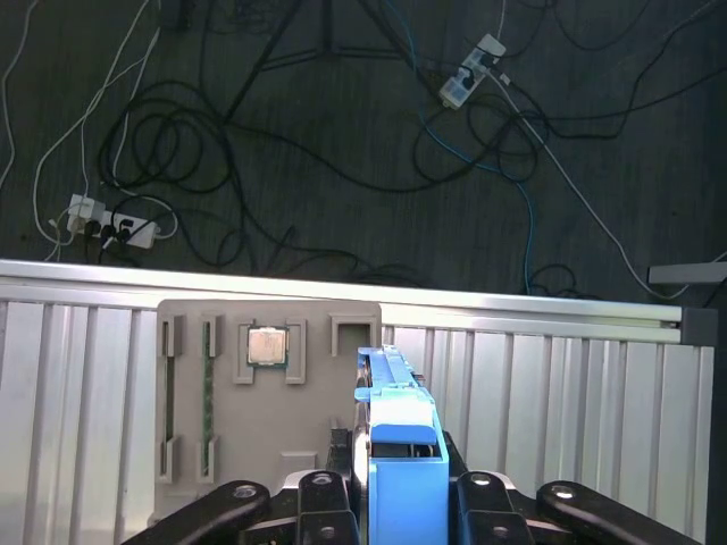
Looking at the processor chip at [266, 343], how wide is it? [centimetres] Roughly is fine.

3

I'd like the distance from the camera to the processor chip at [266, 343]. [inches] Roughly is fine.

16

